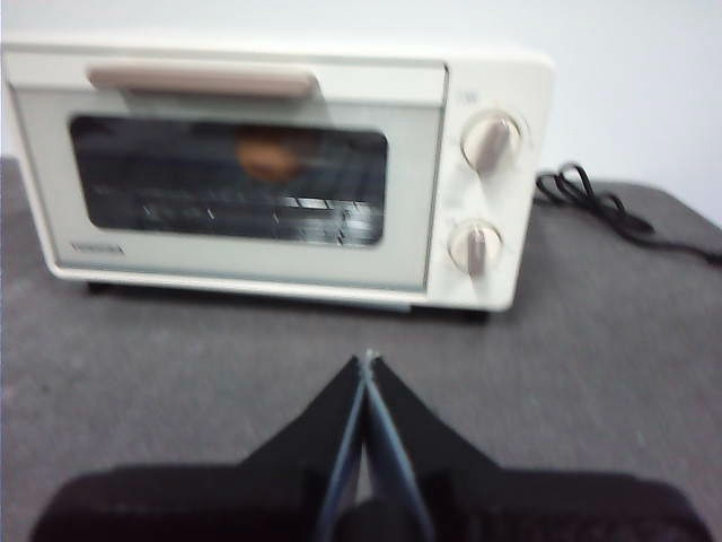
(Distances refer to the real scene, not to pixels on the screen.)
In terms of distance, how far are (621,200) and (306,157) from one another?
0.534 meters

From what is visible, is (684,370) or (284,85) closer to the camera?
(284,85)

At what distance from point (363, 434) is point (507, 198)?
25.5cm

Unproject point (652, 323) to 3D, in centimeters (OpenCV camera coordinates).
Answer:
(23.4, 4.5, 42.4)

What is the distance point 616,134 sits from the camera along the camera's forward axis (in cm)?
75.4

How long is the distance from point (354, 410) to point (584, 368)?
309mm

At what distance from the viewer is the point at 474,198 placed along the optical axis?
0.342 metres

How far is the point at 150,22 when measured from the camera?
69.4cm

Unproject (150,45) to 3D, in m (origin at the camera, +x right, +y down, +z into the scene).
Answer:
(-0.135, -0.138, 0.315)

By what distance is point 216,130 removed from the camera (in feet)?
1.122

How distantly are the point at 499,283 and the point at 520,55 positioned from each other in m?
0.154

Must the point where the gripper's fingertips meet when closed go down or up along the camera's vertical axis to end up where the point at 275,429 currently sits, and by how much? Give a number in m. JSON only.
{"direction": "down", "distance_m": 0.069}

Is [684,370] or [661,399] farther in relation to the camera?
[684,370]

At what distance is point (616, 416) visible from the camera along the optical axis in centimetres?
32.4

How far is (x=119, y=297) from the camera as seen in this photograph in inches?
16.70

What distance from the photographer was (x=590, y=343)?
0.393 metres

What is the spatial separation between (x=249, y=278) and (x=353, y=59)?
6.98 inches

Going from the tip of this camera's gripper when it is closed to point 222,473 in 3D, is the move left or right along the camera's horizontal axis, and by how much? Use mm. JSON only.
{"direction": "left", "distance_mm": 16}

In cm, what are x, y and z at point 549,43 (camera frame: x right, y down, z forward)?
(24.5, -30.8, 69.7)

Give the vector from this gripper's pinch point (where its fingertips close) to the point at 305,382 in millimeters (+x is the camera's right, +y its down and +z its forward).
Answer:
(-43, 50, 206)

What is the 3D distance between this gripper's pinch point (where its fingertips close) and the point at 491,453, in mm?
190

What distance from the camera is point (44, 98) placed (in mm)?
338

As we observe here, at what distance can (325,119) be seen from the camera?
1.077 feet

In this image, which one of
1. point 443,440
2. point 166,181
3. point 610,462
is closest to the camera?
point 443,440

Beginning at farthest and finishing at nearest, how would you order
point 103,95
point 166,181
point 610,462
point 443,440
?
point 166,181 → point 103,95 → point 610,462 → point 443,440

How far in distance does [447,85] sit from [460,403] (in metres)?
0.200

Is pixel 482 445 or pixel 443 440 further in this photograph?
pixel 482 445
